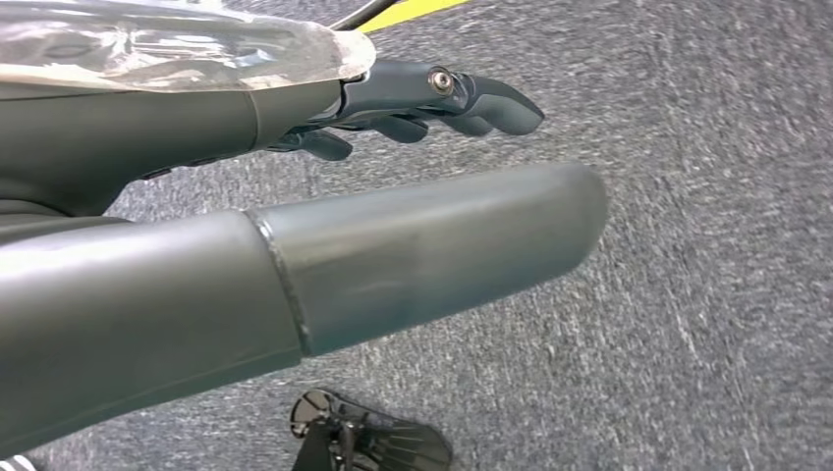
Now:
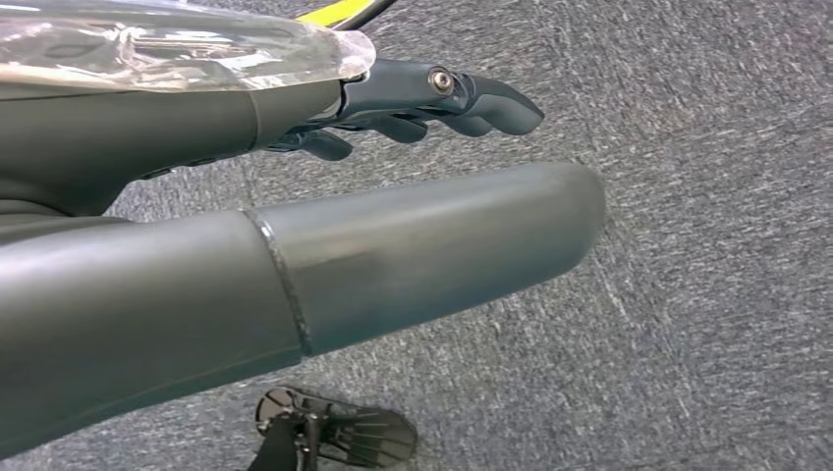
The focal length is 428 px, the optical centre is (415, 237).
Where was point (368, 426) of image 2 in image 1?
[403, 439]
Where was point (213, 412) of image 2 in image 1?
[249, 407]
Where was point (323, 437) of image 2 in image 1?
[357, 446]
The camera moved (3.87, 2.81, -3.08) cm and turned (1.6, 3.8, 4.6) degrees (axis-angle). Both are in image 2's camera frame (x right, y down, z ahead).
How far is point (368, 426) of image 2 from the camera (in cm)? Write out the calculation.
In image 1: (403, 439)
Lens distortion: small
Without the rotation = (403, 439) rotated by (-1.6, -3.8, -4.6) degrees = (391, 456)
Shift in y = 456 - 426 = 30 px
Pixels from centre = 456 - 237 = 219 px
Depth = (focal length * move down - pixels from centre * move ahead) / shift = (428 * 2.81 - 219 * (-3.08)) / 30 = (1202.68 - (-674.52)) / 30 = 1877.2 / 30 = 62.6 cm
